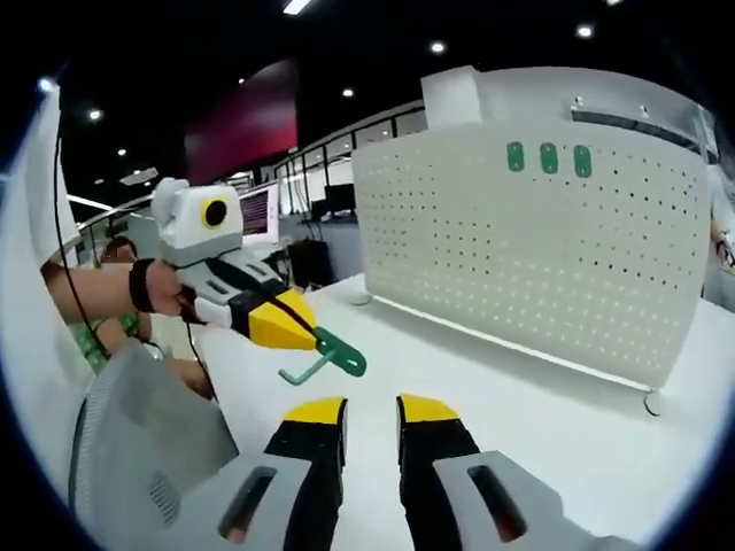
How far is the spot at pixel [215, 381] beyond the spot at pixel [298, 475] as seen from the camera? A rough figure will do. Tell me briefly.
by 0.30m

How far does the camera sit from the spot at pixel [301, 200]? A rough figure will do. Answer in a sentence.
It's roughly 5.50m from the lens.

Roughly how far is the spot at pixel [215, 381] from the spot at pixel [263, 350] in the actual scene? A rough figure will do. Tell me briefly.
approx 0.12m

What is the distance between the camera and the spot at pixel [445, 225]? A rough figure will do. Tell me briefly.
0.40m.

